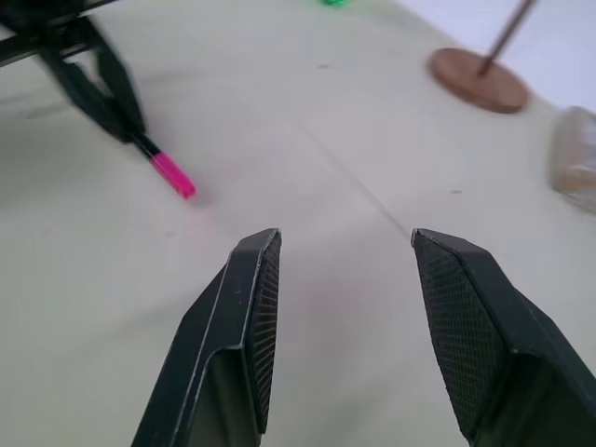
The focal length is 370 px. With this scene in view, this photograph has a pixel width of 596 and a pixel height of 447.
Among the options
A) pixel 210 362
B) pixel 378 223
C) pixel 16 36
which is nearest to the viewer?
pixel 210 362

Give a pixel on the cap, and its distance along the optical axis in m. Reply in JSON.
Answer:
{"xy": [174, 176], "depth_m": 0.236}

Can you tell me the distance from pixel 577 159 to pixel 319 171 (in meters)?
0.24

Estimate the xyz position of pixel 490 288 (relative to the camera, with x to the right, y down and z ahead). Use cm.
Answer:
(3.6, 1.2, 6.7)

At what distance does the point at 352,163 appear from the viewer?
309 mm

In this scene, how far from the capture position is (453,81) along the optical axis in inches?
16.83

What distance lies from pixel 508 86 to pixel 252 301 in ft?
1.66

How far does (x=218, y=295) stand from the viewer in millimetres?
68

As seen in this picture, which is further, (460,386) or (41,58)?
(41,58)

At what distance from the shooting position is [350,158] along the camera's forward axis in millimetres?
312

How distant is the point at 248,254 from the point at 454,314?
4.4cm

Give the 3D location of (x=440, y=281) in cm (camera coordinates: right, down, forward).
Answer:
(3.3, 1.3, 8.2)

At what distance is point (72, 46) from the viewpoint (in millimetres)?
213

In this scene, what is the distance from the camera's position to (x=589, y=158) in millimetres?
339

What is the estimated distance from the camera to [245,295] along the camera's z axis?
6.7cm

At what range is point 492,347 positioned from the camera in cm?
6.1
